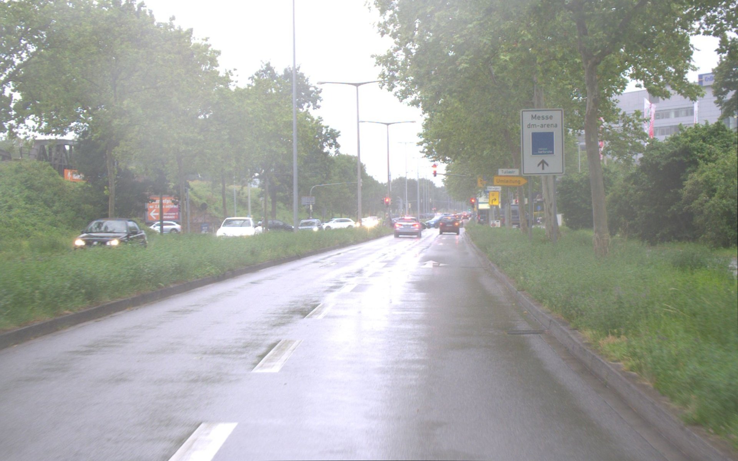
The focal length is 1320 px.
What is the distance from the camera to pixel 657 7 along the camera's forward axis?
26.8m

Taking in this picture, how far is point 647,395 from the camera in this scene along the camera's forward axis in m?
9.92

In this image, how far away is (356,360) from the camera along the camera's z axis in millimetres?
12848

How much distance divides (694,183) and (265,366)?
45.7 m

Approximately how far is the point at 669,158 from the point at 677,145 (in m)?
0.65

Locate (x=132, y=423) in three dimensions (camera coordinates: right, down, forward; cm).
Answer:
(-164, 137, 922)

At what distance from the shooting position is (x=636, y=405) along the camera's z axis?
10.1 metres

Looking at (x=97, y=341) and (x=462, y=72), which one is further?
(x=462, y=72)

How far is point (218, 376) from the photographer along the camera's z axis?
11742mm

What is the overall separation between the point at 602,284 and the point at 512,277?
11.7 meters

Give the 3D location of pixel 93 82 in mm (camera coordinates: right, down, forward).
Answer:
(-12085, -6319, 58193)

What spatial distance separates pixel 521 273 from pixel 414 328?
394 inches

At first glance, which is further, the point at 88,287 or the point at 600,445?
the point at 88,287

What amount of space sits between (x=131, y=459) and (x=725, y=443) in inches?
139

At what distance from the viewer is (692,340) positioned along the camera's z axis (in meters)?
11.9

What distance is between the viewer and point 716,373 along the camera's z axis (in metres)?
8.73

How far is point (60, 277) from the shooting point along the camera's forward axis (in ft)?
55.0

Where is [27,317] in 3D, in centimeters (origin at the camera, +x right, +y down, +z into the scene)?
(-389, 105, 1514)

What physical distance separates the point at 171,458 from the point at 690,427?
10.7ft

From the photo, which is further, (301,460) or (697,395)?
(697,395)

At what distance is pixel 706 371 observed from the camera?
29.7ft

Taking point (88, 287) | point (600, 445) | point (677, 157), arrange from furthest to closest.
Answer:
point (677, 157) → point (88, 287) → point (600, 445)

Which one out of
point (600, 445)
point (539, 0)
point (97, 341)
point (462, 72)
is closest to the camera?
point (600, 445)
